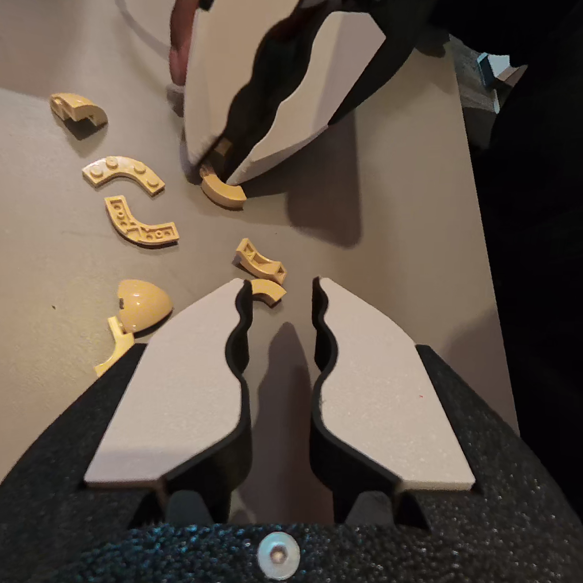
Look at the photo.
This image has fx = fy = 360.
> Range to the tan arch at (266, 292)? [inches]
6.5
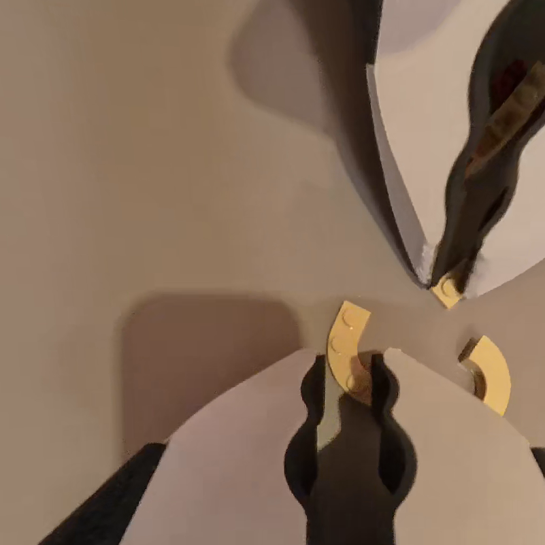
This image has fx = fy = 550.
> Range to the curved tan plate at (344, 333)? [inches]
5.8
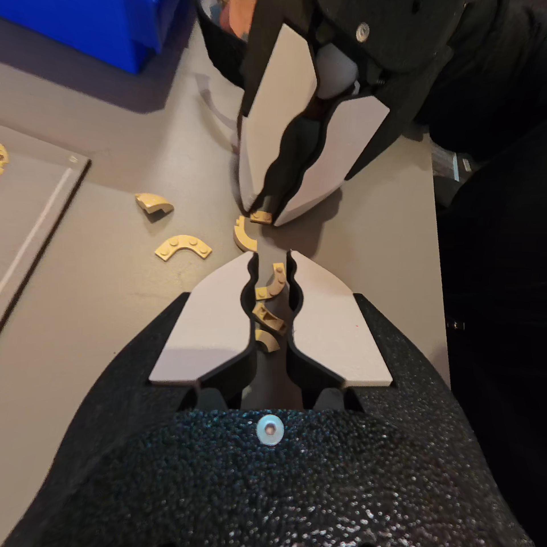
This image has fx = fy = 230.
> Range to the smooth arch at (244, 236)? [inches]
6.1
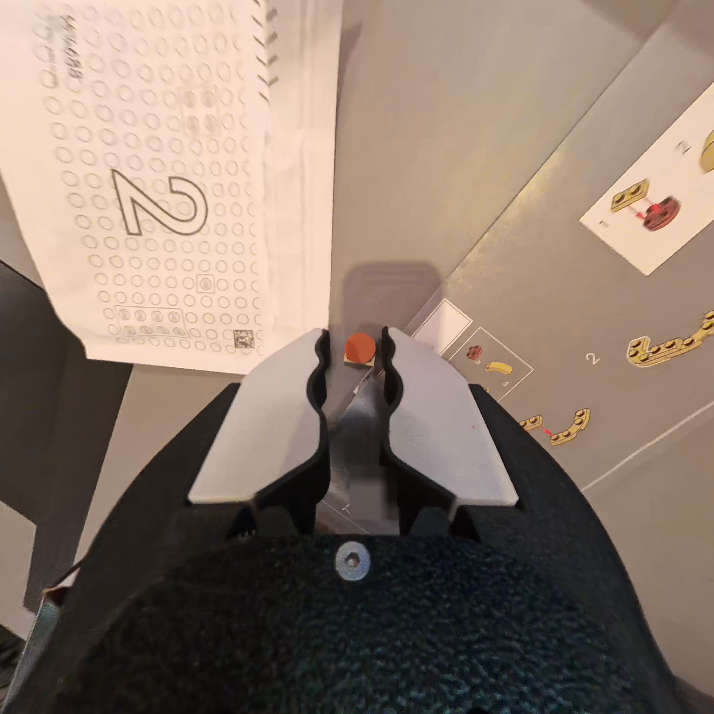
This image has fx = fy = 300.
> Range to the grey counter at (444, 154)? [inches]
4.8
